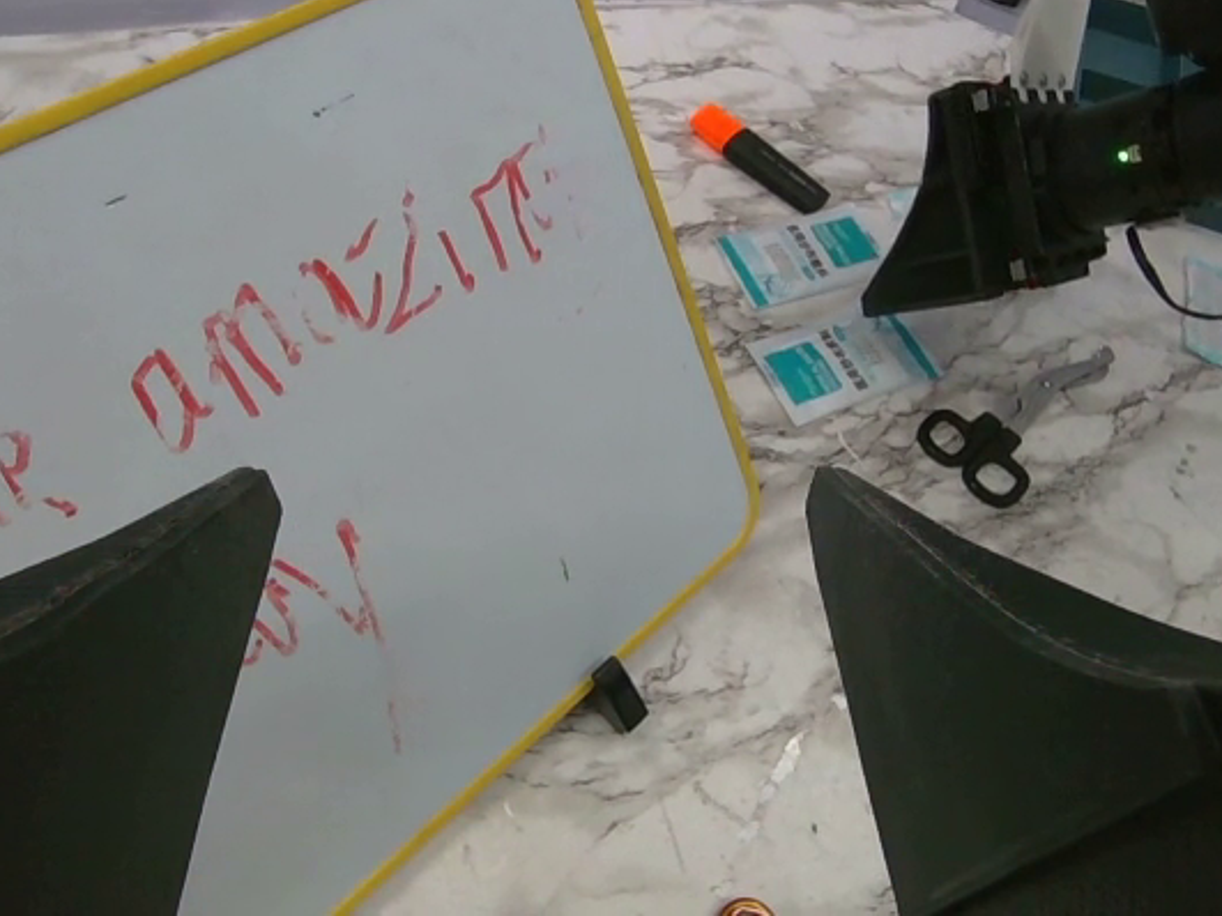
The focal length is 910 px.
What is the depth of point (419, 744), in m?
0.330
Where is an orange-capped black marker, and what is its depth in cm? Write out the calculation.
Location: (726, 134)
Edge pixels: (698, 112), (820, 207)
Size in pixels = sqrt((820 - 698)^2 + (207 - 112)^2) = 155 px
Real size ≈ 10.6 cm
Depth = focal length * real size / size in pixels = 910 * 10.6 / 155 = 62.2 cm
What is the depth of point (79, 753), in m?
0.092
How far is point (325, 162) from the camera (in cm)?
27.7
